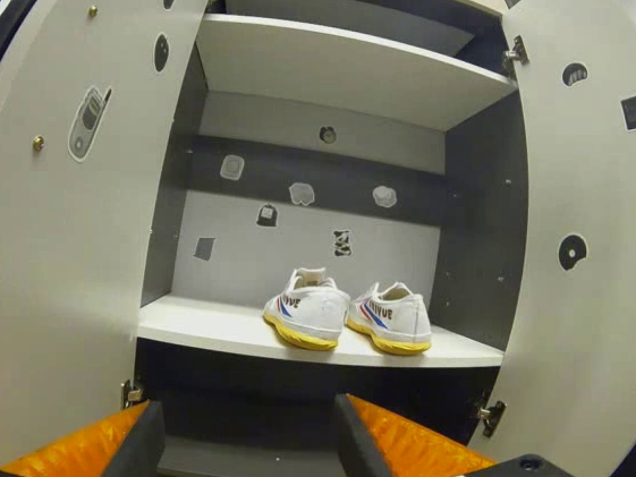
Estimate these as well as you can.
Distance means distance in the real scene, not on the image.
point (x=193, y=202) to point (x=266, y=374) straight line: 389 millimetres
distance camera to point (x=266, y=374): 617 millimetres
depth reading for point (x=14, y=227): 122 millimetres
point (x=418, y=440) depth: 107 millimetres
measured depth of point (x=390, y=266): 711 millimetres
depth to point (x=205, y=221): 644 millimetres
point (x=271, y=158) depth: 666 millimetres
